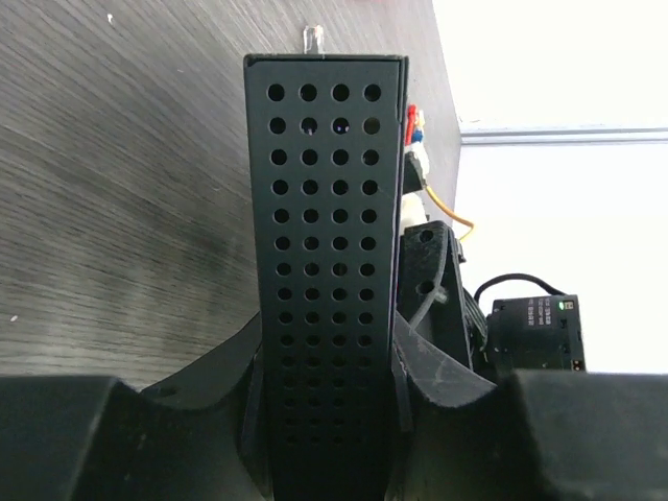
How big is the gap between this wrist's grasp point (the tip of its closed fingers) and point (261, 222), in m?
0.069

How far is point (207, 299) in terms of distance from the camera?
221 mm

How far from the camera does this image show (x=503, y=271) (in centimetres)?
89.4

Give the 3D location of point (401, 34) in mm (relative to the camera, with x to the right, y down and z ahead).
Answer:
(77, -246, 511)

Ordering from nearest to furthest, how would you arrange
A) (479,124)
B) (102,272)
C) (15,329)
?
(15,329), (102,272), (479,124)

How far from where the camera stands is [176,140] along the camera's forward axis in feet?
0.640

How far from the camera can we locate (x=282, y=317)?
9.3 centimetres

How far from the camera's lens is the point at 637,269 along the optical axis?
2.664 feet

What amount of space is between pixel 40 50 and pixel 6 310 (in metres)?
0.080

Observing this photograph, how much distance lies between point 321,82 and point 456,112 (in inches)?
35.91

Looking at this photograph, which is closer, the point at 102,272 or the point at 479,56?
the point at 102,272

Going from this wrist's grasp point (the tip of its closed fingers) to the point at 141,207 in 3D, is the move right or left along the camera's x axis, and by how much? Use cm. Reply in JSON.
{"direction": "left", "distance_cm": 7.4}

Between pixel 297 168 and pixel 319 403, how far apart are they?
5.0 cm

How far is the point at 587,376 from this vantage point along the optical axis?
0.035 m

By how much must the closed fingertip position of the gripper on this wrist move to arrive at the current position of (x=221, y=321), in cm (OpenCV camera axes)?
(-5.5, 1.8, 8.4)

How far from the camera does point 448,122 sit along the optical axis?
2.720 ft

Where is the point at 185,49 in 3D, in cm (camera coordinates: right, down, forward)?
(-6.5, -8.8, 19.6)

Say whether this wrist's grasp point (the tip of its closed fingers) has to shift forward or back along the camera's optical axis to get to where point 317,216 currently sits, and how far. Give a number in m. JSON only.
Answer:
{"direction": "back", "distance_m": 0.063}

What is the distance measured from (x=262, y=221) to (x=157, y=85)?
13.0cm

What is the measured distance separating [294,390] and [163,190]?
0.414 feet

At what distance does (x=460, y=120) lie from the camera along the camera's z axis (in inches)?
37.18

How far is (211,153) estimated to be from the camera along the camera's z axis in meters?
0.217

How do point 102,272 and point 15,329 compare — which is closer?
point 15,329

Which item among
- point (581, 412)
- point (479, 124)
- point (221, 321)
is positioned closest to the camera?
point (581, 412)

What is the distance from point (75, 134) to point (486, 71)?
774 millimetres

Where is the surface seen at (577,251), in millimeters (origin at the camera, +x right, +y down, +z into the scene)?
(468, 1, 857)

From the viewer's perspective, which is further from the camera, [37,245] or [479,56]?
[479,56]
